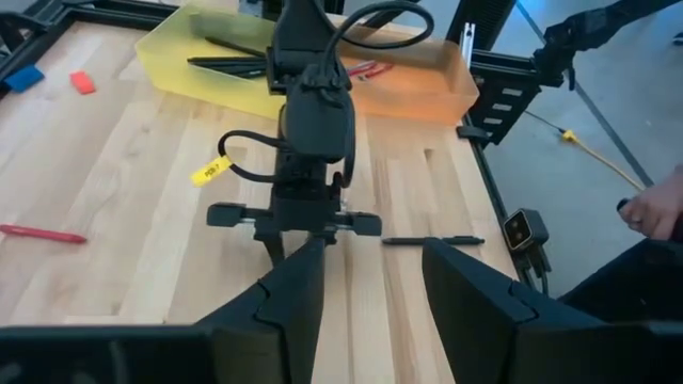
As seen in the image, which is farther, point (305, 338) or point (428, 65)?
point (428, 65)

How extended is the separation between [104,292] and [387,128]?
45.6 cm

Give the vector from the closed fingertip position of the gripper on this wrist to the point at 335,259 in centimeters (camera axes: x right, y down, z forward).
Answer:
(-2.0, 6.0, 31.5)

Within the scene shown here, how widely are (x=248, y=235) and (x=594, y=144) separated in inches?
96.19

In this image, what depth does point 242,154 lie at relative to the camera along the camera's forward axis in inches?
19.82

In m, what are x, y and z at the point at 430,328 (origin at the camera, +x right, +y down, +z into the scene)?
(0.098, 0.151, 0.392)

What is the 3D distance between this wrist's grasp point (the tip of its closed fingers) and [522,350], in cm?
5.6

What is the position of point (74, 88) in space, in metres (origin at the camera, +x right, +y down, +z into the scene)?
(-0.416, -0.165, 0.526)

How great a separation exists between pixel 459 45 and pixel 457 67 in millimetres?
56

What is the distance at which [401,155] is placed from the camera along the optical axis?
1.831 feet

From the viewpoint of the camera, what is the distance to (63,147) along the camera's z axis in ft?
1.496

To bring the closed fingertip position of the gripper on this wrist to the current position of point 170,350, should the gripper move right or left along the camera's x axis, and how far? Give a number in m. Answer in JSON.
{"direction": "left", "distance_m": 0.028}

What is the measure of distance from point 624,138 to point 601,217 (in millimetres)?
856

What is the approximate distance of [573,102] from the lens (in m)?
2.412

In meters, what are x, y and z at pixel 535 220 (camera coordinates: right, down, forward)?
(0.248, 0.032, 0.447)

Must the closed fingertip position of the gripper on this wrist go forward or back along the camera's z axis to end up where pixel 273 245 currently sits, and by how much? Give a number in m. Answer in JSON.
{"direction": "forward", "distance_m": 0.275}

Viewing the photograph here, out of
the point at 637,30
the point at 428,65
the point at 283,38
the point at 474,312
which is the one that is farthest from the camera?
the point at 637,30

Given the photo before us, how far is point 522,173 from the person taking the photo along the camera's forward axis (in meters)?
1.864

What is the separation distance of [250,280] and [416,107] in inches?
15.69

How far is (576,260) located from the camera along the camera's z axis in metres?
1.567

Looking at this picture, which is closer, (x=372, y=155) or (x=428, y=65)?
(x=372, y=155)

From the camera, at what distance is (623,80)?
2750mm

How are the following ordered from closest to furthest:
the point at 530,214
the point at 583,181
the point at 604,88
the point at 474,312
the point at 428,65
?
the point at 474,312, the point at 530,214, the point at 428,65, the point at 583,181, the point at 604,88

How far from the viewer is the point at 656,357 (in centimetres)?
3.6

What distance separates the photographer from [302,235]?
0.438 meters

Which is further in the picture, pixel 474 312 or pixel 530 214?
pixel 530 214

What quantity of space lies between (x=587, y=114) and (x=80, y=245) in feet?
9.324
